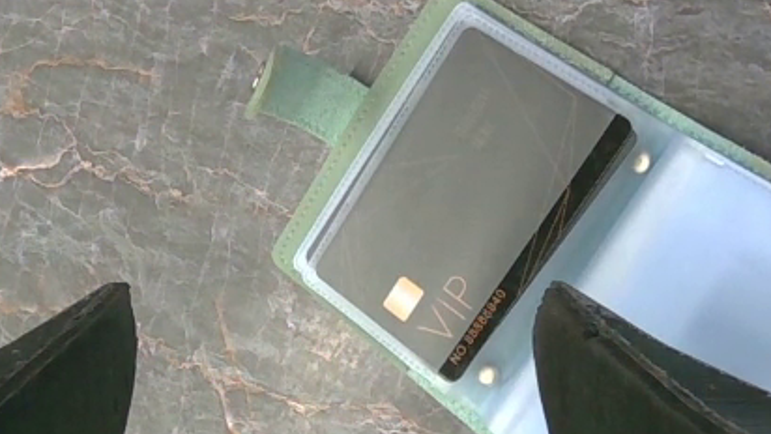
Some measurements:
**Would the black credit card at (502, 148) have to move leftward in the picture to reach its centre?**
yes

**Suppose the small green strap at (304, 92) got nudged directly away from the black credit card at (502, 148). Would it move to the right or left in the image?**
left

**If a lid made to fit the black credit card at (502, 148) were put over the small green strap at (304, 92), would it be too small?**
no

